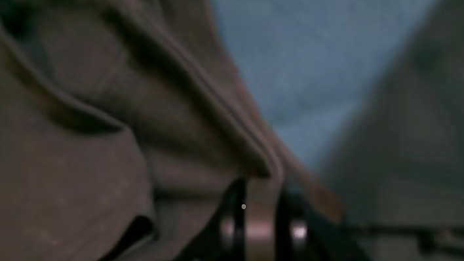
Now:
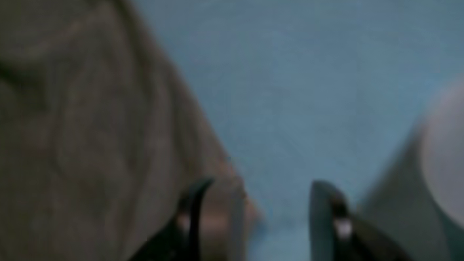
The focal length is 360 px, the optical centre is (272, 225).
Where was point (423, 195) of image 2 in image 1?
out of view
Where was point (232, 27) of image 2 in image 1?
out of view
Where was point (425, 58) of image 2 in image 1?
out of view
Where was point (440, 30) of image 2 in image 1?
out of view
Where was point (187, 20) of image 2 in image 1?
out of view
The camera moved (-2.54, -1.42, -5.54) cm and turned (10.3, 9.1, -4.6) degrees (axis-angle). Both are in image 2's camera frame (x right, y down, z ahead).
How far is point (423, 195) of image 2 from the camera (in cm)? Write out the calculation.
Match in image 1: out of view, so can't triangulate
Depth by eye: about 18.4 cm
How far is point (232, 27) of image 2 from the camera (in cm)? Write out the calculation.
Match in image 1: out of view, so can't triangulate
Depth by eye: about 19.2 cm
